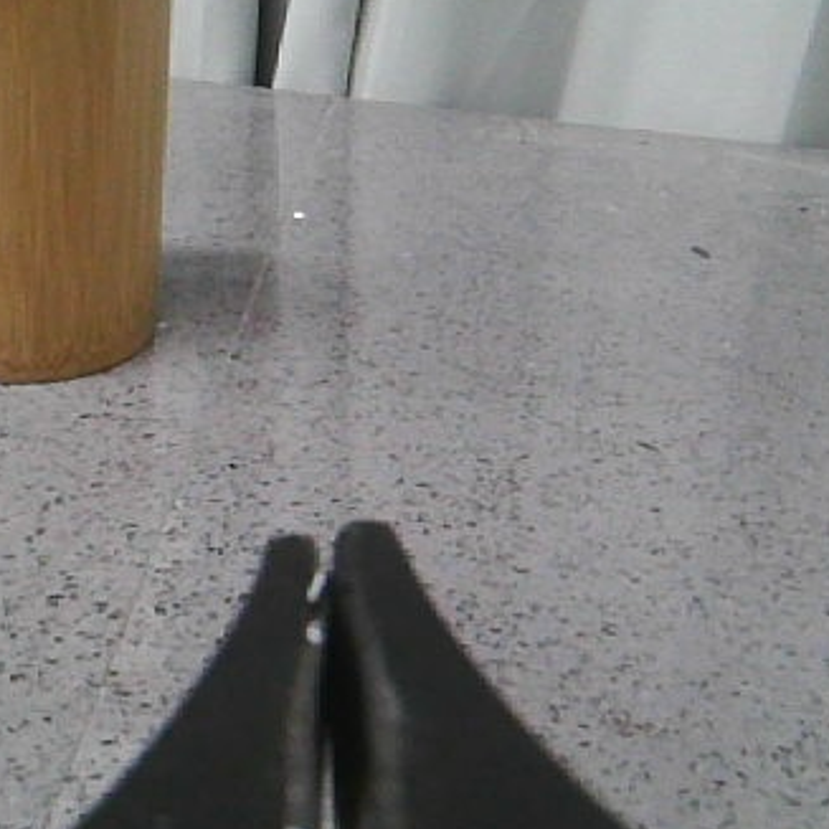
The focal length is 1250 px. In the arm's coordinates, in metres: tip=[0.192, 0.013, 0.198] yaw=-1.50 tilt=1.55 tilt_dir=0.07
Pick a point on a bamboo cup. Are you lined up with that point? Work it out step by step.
Bamboo cup: at (19, 122)
Where the gripper would land if lowered straight down: below the image
Error right in the image ≈ -0.081 m
Error up in the image ≈ 0.208 m
Image right, in the arm's axes = (cos(yaw), sin(yaw)) = (cos(-1.50), sin(-1.50)) = (0.071, -0.997)
Image up, in the arm's axes = (-sin(yaw), cos(yaw)) = (0.997, 0.071)
Move = error right × image right + error up × image up = -0.081 × (0.071, -0.997) + 0.208 × (0.997, 0.071) = (0.202, 0.096) m
Target = tip + move = (0.192, 0.013) + (0.202, 0.096) = (0.394, 0.109) m
Distance to move = √(0.202² + 0.096²) = 0.224 m
Lined up (within 0.02 m)? 0.224 ≥ 0.02, so no
